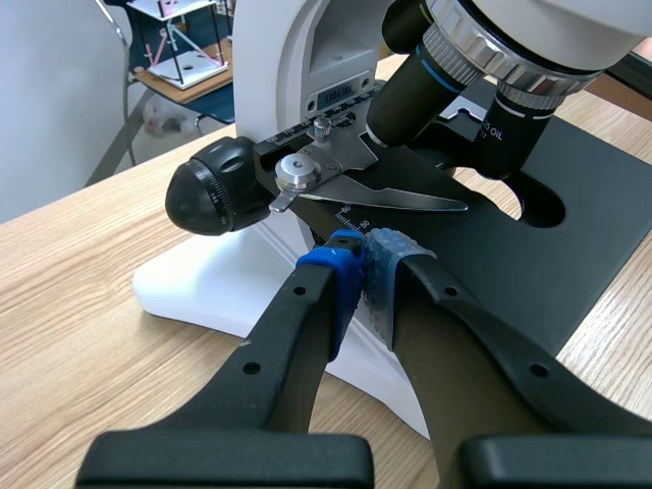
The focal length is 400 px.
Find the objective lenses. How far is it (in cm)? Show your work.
Pixel: (428, 92)
Edge pixels: (369, 133), (454, 50)
Size in pixels = √((454 − 369)² + (133 − 50)²) = 119 px
Physical size ≈ 4.1 cm
Distance = focal length × physical size / size in pixels = 400 × 4.1 / 119 = 13.8 cm
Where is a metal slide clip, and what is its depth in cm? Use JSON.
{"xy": [377, 195], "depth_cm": 15.6}
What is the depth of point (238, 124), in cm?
23.6
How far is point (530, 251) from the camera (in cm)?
14.5
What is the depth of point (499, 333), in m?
0.077
